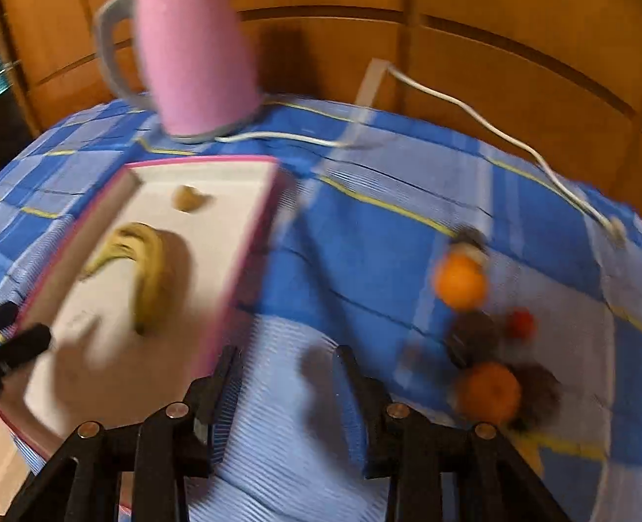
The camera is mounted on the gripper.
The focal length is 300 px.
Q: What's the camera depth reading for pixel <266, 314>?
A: About 7.2in
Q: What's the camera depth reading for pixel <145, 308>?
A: About 7.0in
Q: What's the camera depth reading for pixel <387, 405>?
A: About 3.1in
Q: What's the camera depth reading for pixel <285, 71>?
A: About 17.2in
